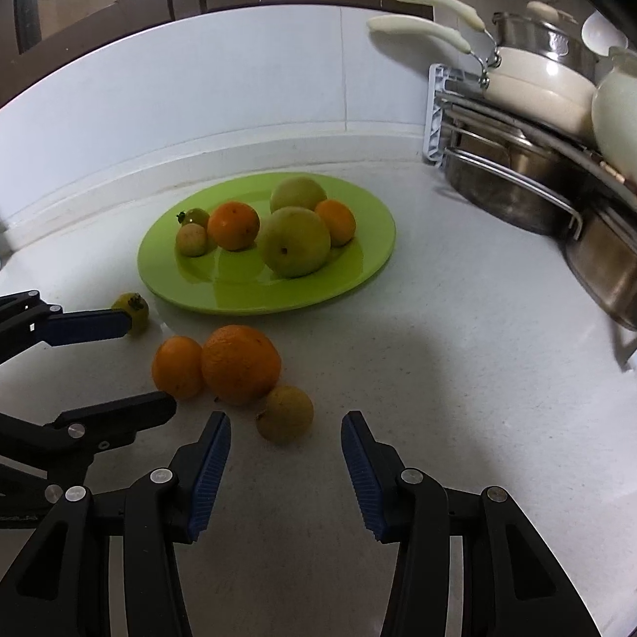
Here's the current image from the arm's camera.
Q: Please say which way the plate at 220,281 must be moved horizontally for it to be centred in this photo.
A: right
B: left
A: A: right
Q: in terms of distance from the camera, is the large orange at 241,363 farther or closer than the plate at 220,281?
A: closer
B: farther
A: A: closer
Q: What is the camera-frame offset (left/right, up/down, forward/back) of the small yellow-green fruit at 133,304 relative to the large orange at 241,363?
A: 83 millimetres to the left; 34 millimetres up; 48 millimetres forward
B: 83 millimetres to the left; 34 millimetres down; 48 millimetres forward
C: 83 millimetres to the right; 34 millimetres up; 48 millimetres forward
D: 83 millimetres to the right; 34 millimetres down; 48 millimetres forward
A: A: 83 millimetres to the left; 34 millimetres up; 48 millimetres forward
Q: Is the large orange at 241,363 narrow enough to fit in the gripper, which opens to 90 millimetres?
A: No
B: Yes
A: B: Yes
